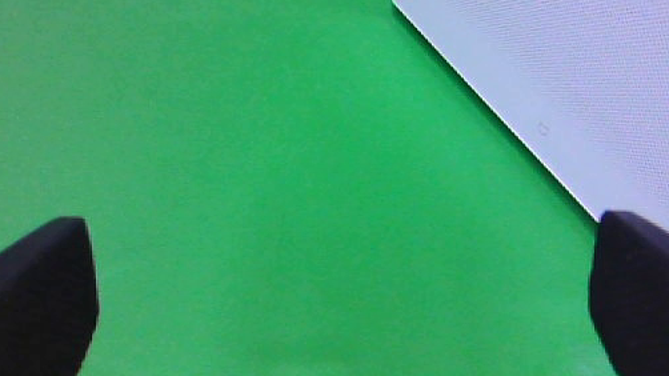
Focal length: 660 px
how far left or right do the fingers have to go to be in line with the green cloth at 339,259

0.1 cm left.

The green cloth at 339,259: how far in front of the fingers, along the direction the hand points?

24.2 cm.

